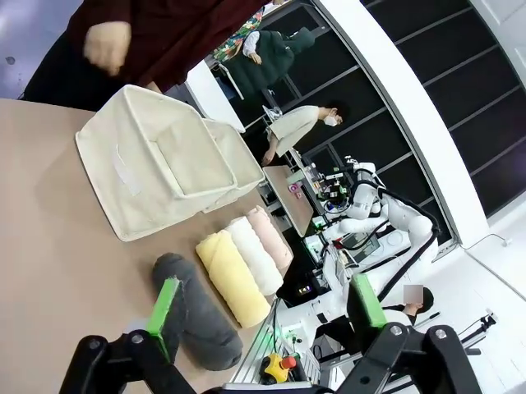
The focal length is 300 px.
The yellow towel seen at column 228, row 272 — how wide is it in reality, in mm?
It's about 79 mm across.
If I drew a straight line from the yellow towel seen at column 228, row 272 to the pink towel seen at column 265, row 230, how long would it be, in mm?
About 351 mm, straight-line.
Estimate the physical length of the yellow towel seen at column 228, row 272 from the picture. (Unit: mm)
Around 210 mm, longest side.
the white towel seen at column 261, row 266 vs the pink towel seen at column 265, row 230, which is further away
the pink towel
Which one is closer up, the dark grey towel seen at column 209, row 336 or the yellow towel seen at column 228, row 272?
Should be the dark grey towel.
